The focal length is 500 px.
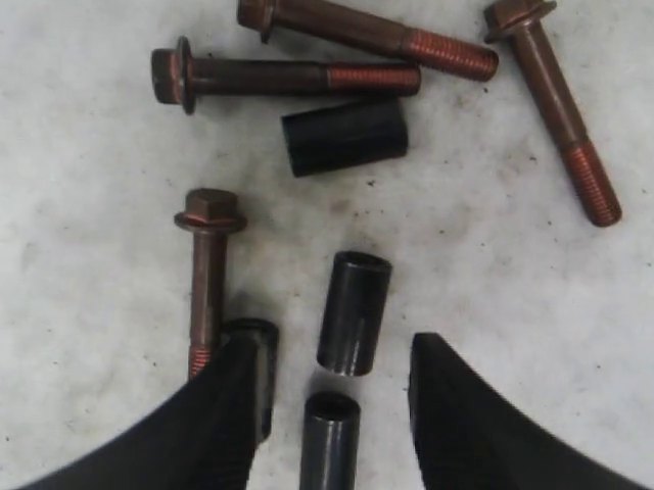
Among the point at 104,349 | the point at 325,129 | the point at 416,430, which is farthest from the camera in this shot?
the point at 104,349

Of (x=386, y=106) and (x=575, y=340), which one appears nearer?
(x=386, y=106)

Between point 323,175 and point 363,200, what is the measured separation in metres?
0.01

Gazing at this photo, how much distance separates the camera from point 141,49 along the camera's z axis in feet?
0.47

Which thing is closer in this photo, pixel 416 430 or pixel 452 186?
pixel 416 430

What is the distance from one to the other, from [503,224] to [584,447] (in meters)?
0.08

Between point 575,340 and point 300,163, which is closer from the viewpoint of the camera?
point 300,163

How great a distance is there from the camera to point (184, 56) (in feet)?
0.43

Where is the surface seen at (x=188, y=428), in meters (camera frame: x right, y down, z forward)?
(-0.020, 0.030, 0.075)

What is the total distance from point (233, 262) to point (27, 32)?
87mm

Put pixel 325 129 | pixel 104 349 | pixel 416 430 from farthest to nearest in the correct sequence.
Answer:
pixel 104 349
pixel 325 129
pixel 416 430

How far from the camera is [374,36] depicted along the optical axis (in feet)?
0.45

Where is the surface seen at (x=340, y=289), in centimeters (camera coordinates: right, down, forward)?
(0.4, 1.9, 14.5)

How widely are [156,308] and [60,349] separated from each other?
3.3cm

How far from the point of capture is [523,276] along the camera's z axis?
0.530 feet

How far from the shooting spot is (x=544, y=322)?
0.540 ft

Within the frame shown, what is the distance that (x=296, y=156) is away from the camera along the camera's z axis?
0.449 feet

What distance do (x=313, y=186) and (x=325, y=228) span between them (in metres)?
0.01

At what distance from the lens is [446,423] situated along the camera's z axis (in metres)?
0.09

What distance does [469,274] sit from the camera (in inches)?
6.33

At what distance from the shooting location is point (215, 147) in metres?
0.15

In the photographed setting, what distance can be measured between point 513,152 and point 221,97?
8.9 cm

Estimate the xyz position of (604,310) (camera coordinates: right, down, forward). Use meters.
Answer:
(0.089, 0.029, 0.165)
